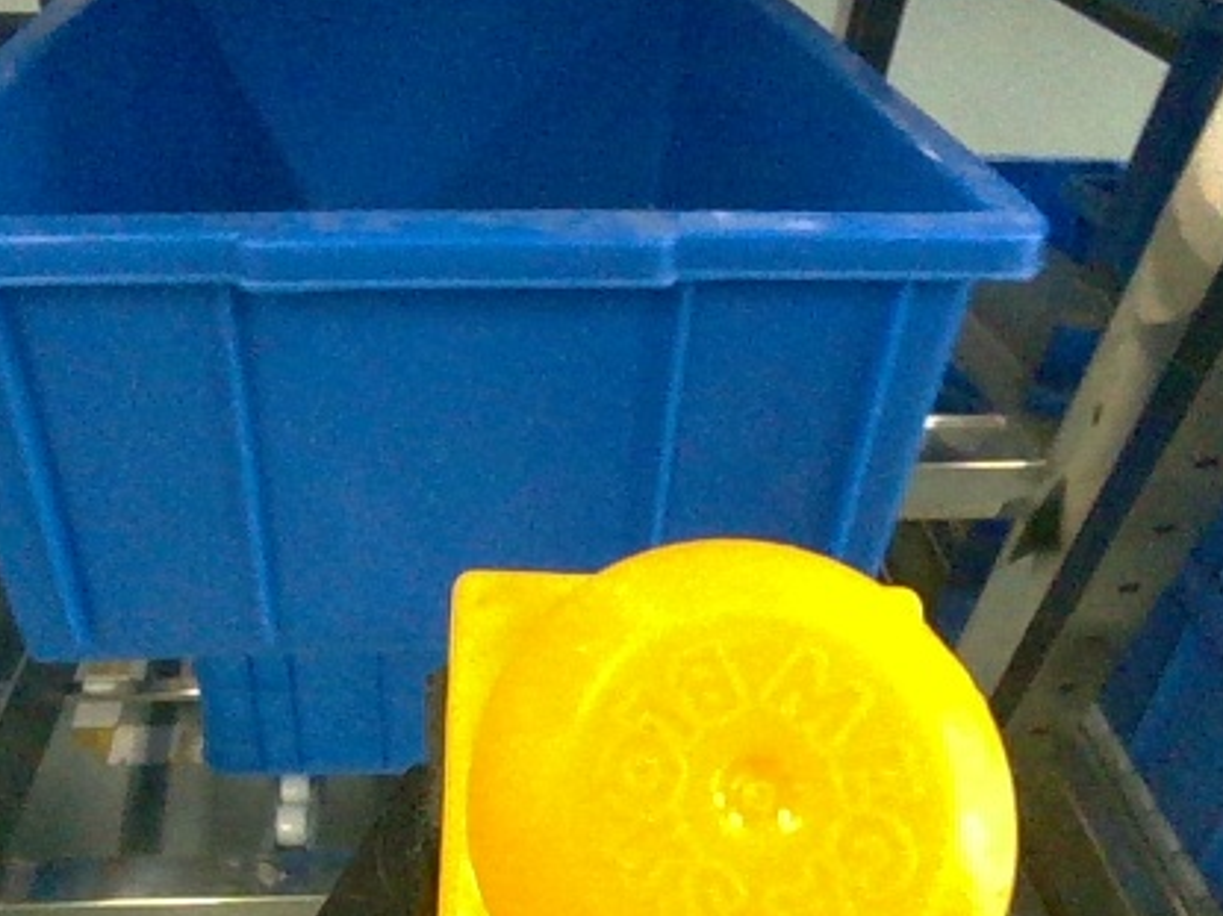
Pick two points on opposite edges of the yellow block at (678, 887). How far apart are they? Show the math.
Physical span ≈ 3.3 cm
Endpoints: (439, 876), (1007, 904)
Span in the image = √((1007 − 439)² + (904 − 876)²) = 569 px
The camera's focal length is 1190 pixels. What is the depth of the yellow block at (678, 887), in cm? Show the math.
Depth = focal length × physical span / span in the image = 1190 × 3.3 / 569 = 6.9 cm
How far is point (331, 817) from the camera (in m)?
0.938
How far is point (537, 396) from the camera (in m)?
0.376
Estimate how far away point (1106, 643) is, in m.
0.757
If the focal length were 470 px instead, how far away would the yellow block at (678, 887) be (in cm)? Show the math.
Depth = focal length × physical span / span in the image = 470 × 3.3 / 569 = 2.7 cm
